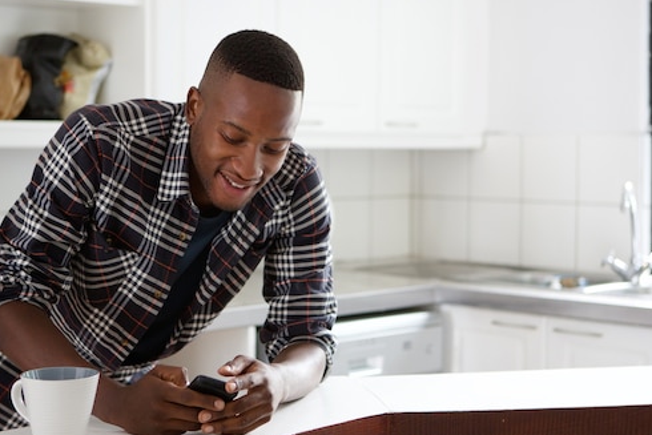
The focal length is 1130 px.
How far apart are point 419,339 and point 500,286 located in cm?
30

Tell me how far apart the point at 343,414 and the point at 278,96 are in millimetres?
422

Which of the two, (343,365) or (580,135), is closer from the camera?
(343,365)

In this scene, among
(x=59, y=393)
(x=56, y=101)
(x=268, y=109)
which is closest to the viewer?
(x=59, y=393)

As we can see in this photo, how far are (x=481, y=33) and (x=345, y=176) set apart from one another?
0.70m

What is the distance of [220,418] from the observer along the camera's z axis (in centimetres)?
134

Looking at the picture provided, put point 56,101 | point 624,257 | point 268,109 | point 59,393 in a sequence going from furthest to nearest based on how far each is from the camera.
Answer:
1. point 624,257
2. point 56,101
3. point 268,109
4. point 59,393

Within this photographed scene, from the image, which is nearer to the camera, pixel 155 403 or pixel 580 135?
pixel 155 403

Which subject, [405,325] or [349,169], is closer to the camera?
[405,325]

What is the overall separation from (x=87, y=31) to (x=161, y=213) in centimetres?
171

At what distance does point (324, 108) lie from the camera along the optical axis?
11.4 ft

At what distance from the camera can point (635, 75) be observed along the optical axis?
3.61 metres

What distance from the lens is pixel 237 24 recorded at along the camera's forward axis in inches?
128

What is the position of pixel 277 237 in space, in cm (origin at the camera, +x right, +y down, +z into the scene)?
(-8, 3, 177)

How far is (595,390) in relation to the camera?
1.54 meters

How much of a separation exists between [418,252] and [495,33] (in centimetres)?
89

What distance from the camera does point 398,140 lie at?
3749mm

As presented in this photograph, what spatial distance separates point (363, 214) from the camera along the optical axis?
414 cm

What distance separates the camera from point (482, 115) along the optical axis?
4.02 meters

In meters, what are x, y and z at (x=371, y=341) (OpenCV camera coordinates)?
(0.13, 0.35, 3.22)

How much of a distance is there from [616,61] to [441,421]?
8.23 ft

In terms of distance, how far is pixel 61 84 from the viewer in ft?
10.00

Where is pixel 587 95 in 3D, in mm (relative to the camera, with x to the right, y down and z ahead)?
(868, -406, 3738)
